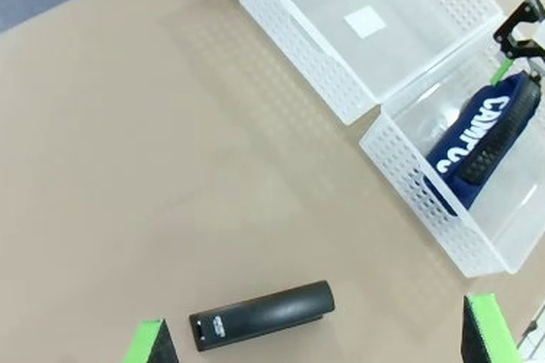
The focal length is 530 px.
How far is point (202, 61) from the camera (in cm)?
54.3
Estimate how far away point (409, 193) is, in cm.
54.1
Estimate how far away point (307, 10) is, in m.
0.61
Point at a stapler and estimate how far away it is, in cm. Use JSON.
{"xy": [262, 315], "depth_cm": 41.6}
